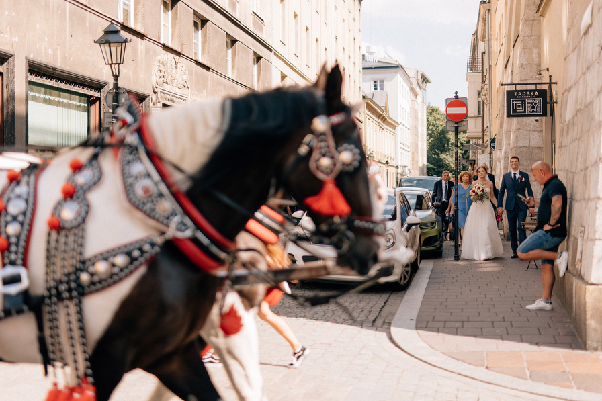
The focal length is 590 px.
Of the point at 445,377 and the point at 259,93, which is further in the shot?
the point at 445,377

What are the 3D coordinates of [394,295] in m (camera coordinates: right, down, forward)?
(1.50, 1.54, 9.48)

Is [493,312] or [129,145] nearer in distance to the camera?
[129,145]

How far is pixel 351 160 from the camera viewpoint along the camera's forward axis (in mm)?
2213

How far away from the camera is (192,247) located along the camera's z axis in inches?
86.3

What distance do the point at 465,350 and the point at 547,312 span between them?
213 cm

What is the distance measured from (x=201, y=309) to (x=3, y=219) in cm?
83

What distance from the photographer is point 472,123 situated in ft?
145

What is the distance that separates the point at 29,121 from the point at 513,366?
32.1 ft

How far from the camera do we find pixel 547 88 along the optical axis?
1387 cm

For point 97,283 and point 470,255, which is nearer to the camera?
point 97,283

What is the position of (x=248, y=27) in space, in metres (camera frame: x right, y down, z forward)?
(-1.97, -6.47, 21.91)

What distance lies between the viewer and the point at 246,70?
22.1 metres

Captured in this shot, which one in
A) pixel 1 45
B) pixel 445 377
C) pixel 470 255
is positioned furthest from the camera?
pixel 470 255

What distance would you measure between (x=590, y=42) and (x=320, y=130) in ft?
17.8

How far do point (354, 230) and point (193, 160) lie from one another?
67 cm

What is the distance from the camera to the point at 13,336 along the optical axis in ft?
7.57

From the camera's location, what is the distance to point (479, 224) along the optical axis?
12883mm

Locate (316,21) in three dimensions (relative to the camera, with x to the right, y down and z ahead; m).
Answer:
(0.88, -10.39, 34.13)

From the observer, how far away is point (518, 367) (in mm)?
5378

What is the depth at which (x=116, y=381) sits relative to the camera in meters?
2.23

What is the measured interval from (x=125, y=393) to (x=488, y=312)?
4.82 meters

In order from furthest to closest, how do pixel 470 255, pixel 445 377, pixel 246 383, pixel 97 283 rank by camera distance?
pixel 470 255, pixel 445 377, pixel 246 383, pixel 97 283
